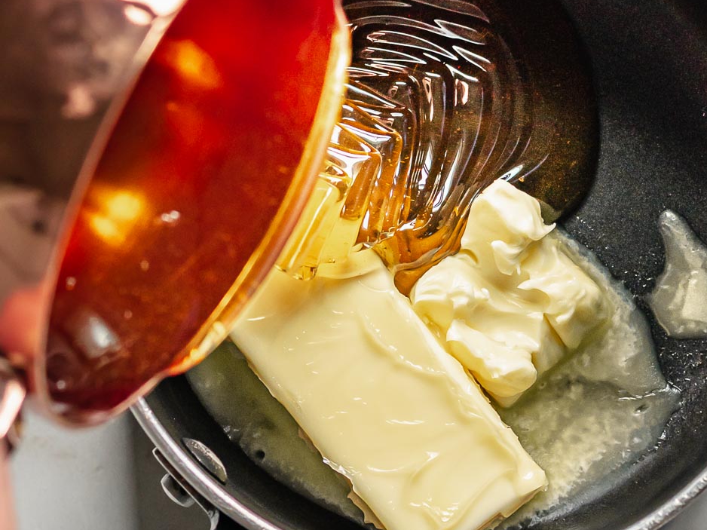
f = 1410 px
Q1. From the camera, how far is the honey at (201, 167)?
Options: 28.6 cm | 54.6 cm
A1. 28.6 cm

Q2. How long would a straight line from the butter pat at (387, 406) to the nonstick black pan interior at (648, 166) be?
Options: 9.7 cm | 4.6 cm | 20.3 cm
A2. 9.7 cm

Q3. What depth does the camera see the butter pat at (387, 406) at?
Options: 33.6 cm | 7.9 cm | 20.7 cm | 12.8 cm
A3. 33.6 cm

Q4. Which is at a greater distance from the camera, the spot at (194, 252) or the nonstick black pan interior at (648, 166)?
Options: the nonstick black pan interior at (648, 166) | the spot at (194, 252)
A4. the nonstick black pan interior at (648, 166)

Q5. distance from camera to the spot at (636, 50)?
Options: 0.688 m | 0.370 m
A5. 0.370 m

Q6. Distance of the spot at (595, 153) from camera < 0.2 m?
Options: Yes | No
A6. No

